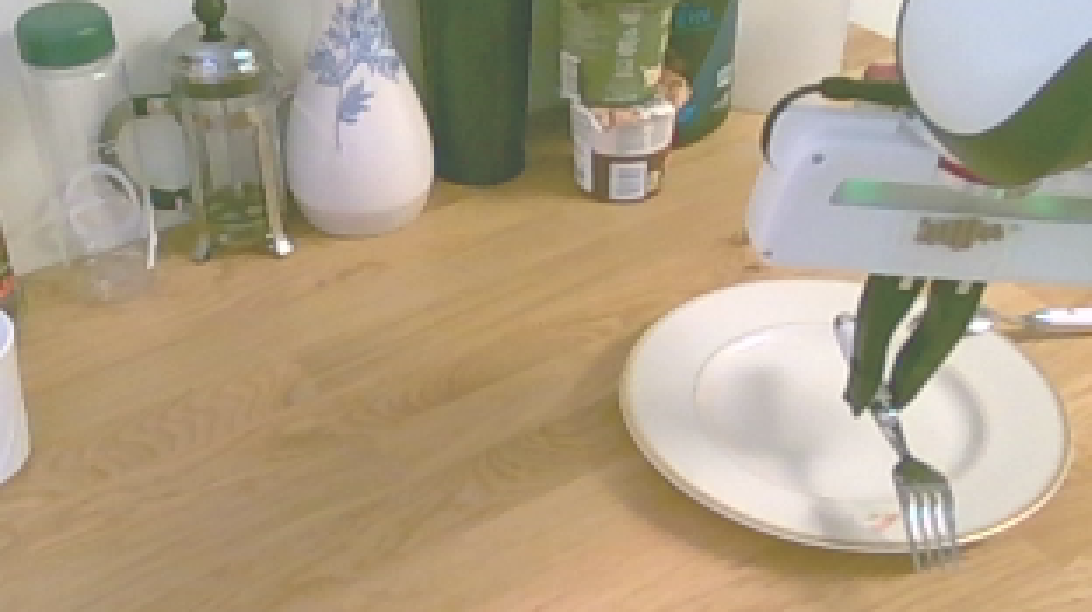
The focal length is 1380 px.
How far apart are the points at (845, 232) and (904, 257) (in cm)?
3.4
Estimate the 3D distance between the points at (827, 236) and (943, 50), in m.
0.190
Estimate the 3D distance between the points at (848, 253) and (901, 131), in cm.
6.4
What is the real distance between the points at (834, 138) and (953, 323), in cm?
13.7
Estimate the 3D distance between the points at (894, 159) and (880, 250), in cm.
5.1
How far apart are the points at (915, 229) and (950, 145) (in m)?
0.170
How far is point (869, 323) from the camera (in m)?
0.720
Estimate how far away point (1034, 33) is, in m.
0.446
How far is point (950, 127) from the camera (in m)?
0.485
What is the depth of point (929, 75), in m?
0.484
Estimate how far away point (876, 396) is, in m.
0.733
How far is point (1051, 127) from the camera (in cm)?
45.6
